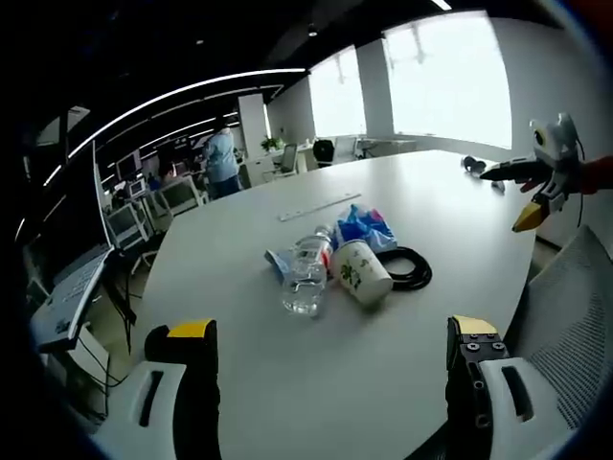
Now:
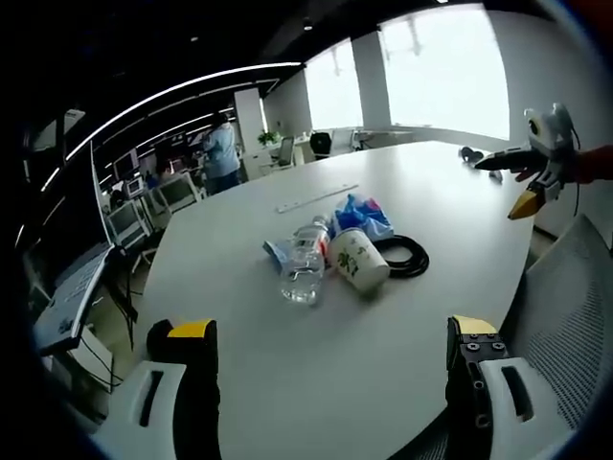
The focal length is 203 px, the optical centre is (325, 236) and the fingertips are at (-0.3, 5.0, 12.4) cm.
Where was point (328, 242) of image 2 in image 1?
[330, 254]
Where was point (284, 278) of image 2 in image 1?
[286, 289]
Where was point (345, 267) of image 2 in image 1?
[347, 280]
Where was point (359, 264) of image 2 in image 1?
[362, 277]
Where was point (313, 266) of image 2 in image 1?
[315, 277]
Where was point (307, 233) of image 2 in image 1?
[310, 244]
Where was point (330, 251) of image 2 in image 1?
[333, 263]
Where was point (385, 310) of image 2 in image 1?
[388, 323]
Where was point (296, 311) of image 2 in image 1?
[298, 322]
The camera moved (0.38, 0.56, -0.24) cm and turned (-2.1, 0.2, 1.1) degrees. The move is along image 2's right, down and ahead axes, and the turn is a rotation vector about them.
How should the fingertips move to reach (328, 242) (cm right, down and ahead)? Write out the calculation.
Same point in image 1: (330, 254)
Lens distortion: small
Corrected for the turn = (330, 254) rotated by (2.1, -0.2, -1.1) degrees = (330, 246)
Shift in y = 246 - 242 = 4 px, too small to triangulate
Depth ~ 32.5 cm
Right of the camera ~ 0.4 cm
Down from the camera ~ 1.1 cm
From the fingertips = (right, down, depth) - fingertips = (0.4, 1.1, 32.5) - (-0.3, 5.0, 12.4) = (0.7, -3.9, 20.1) cm
Is that point where the fingertips would close? no
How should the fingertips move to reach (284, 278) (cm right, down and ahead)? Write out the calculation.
Same point in image 1: (286, 289)
Lens distortion: small
Corrected for the turn = (286, 289) rotated by (2.1, -0.2, -1.1) degrees = (287, 282)
Shift in y = 282 - 278 = 4 px, too small to triangulate
Depth ~ 31.7 cm
Right of the camera ~ -6.5 cm
Down from the camera ~ 6.8 cm
From the fingertips = (right, down, depth) - fingertips = (-6.5, 6.8, 31.7) - (-0.3, 5.0, 12.4) = (-6.2, 1.8, 19.3) cm
Is that point where the fingertips would close? no
